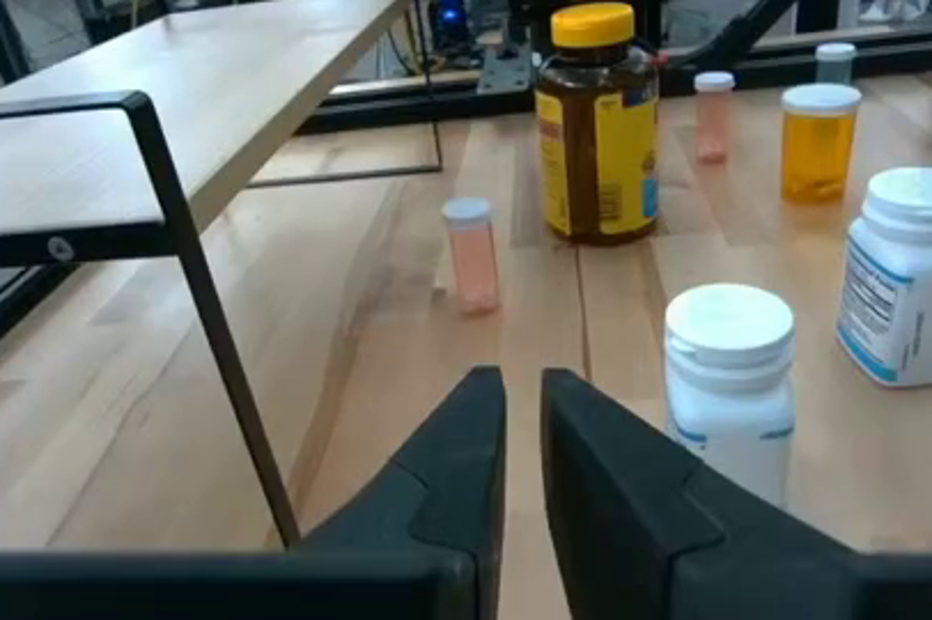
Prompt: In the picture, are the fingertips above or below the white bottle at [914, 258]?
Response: Below.

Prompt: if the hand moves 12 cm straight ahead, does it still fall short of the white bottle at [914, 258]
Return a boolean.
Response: True

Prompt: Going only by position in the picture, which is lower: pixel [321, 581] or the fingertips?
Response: Pixel [321, 581].

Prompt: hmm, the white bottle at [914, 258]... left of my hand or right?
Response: Right.

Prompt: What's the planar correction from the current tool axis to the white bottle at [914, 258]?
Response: 17.6 cm right, 4.3 cm down.

